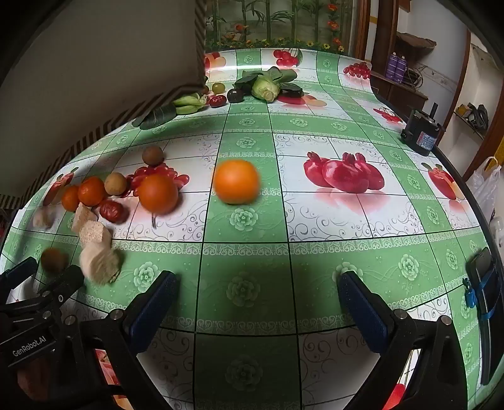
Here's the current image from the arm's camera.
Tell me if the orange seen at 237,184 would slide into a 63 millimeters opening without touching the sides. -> Yes.
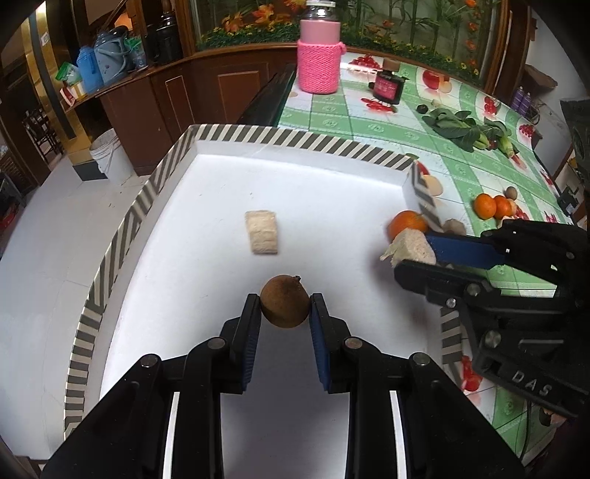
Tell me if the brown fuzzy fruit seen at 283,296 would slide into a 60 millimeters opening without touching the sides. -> Yes.
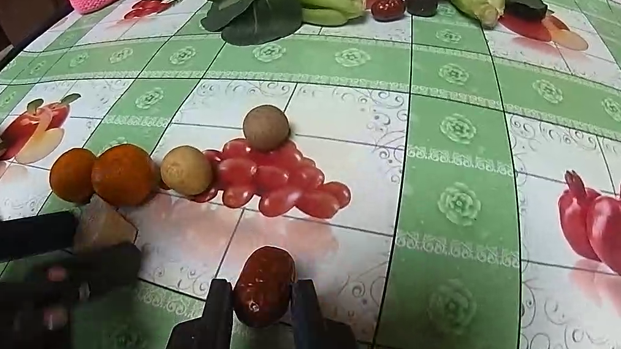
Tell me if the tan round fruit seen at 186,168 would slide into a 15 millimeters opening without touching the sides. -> No.
